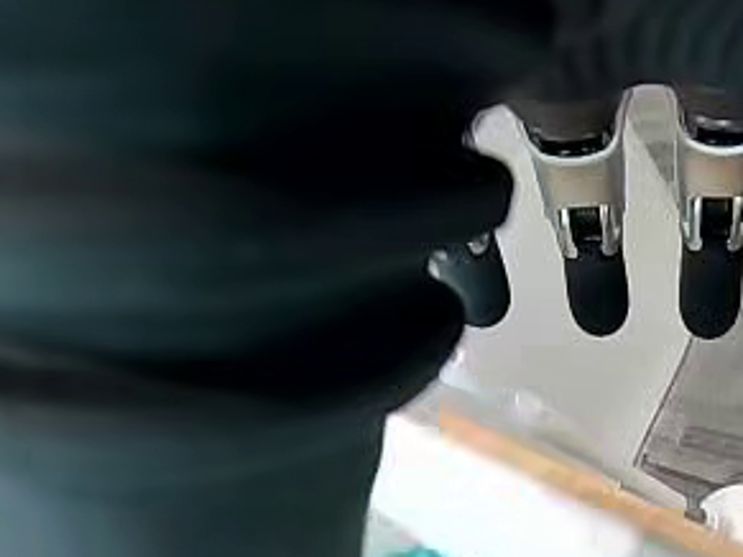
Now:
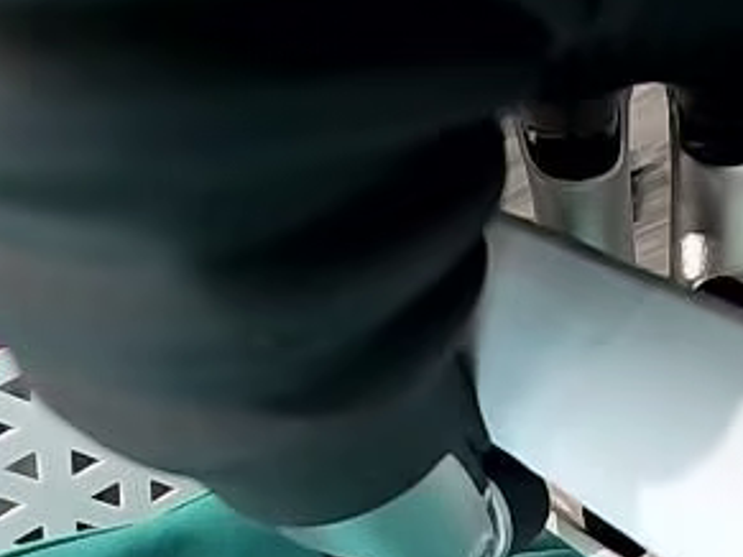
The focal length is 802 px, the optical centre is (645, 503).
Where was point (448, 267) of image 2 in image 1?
on the gripper
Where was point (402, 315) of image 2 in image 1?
on the gripper
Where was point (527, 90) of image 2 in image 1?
on the gripper
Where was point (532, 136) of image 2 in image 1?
on the gripper
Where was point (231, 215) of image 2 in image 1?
on the gripper
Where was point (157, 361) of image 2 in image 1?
on the gripper
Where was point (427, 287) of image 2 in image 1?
on the gripper
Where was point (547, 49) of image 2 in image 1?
on the gripper
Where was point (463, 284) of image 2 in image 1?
on the gripper
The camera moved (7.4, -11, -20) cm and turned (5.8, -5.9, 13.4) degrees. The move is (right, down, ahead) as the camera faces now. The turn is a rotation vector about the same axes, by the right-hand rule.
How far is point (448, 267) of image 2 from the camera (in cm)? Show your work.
Match in image 1: it moves with the camera, so can't triangulate
Depth ≈ 6.5 cm
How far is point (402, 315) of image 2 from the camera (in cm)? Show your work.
Match in image 1: it moves with the camera, so can't triangulate
Depth ≈ 6.2 cm
